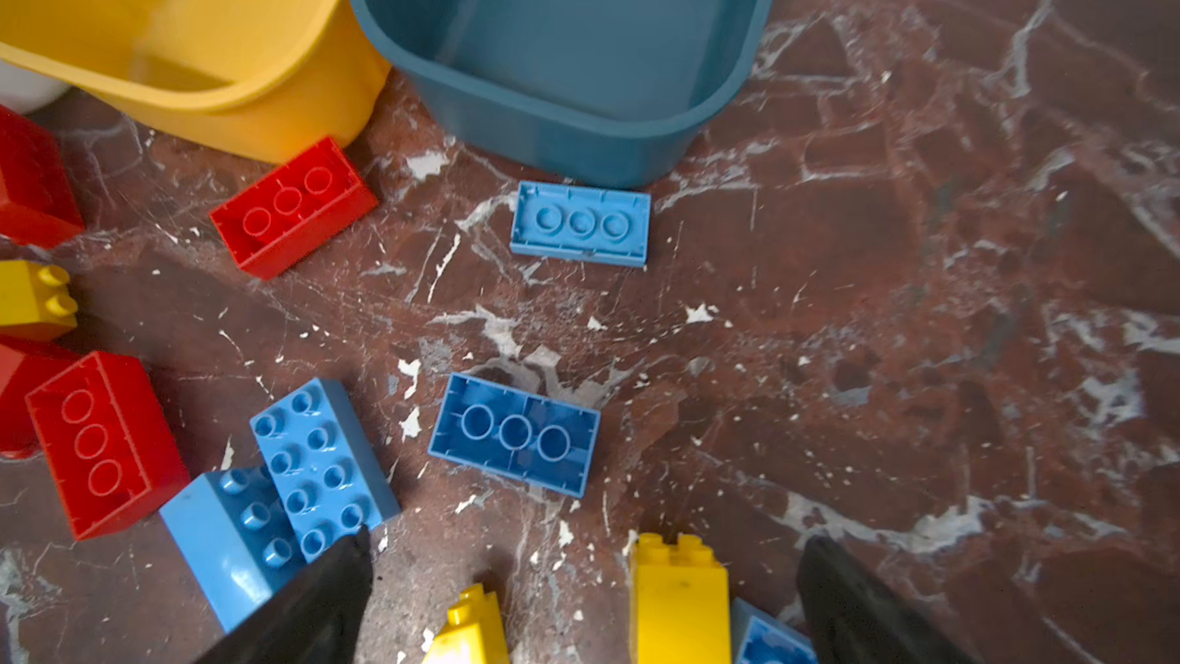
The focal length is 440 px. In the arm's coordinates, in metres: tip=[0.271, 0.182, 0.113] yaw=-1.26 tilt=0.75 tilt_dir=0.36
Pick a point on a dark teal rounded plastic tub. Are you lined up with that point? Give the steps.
Dark teal rounded plastic tub: at (567, 29)
Where the gripper would land, going straight down: (585, 498)
Error right in the image ≈ -0.008 m
Error up in the image ≈ 0.227 m
Image right, in the arm's axes = (cos(yaw), sin(yaw)) = (cos(-1.26), sin(-1.26)) = (0.306, -0.952)
Image up, in the arm's axes = (-sin(yaw), cos(yaw)) = (0.952, 0.306)
Move = error right × image right + error up × image up = -0.008 × (0.306, -0.952) + 0.227 × (0.952, 0.306) = (0.214, 0.077) m
New position = tip + move = (0.271, 0.182) + (0.214, 0.077) = (0.485, 0.259) m
Distance to move = √(0.214² + 0.077²) = 0.227 m
Lined up (within 0.02 m)? 0.227 ≥ 0.02, so no
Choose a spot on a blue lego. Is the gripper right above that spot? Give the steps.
Blue lego: at (524, 436)
Where the gripper would land, going straight down: (585, 498)
Error right in the image ≈ -0.025 m
Error up in the image ≈ 0.025 m
Image right, in the arm's axes = (cos(yaw), sin(yaw)) = (cos(-1.26), sin(-1.26)) = (0.306, -0.952)
Image up, in the arm's axes = (-sin(yaw), cos(yaw)) = (0.952, 0.306)
Move = error right × image right + error up × image up = -0.025 × (0.306, -0.952) + 0.025 × (0.952, 0.306) = (0.016, 0.031) m
New position = tip + move = (0.271, 0.182) + (0.016, 0.031) = (0.287, 0.213) m
Distance to move = √(0.016² + 0.031²) = 0.035 m
Lined up (within 0.02 m)? 0.035 ≥ 0.02, so no
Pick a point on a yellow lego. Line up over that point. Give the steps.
Yellow lego: at (467, 658)
Where the gripper would land, going straight down: (585, 498)
Error right in the image ≈ -0.040 m
Error up in the image ≈ -0.045 m
Image right, in the arm's axes = (cos(yaw), sin(yaw)) = (cos(-1.26), sin(-1.26)) = (0.306, -0.952)
Image up, in the arm's axes = (-sin(yaw), cos(yaw)) = (0.952, 0.306)
Move = error right × image right + error up × image up = -0.040 × (0.306, -0.952) + (-0.045) × (0.952, 0.306) = (-0.055, 0.024) m
New position = tip + move = (0.271, 0.182) + (-0.055, 0.024) = (0.216, 0.206) m
Distance to move = √((-0.055)² + 0.024²) = 0.060 m
Lined up before moving (within 0.02 m)? 0.060 ≥ 0.02, so no
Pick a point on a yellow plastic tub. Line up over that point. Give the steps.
Yellow plastic tub: at (189, 13)
Where the gripper would land, going straight down: (585, 498)
Error right in the image ≈ -0.222 m
Error up in the image ≈ 0.243 m
Image right, in the arm's axes = (cos(yaw), sin(yaw)) = (cos(-1.26), sin(-1.26)) = (0.306, -0.952)
Image up, in the arm's axes = (-sin(yaw), cos(yaw)) = (0.952, 0.306)
Move = error right × image right + error up × image up = -0.222 × (0.306, -0.952) + 0.243 × (0.952, 0.306) = (0.163, 0.286) m
New position = tip + move = (0.271, 0.182) + (0.163, 0.286) = (0.434, 0.468) m
Distance to move = √(0.163² + 0.286²) = 0.329 m
Lined up before moving (within 0.02 m)? 0.329 ≥ 0.02, so no
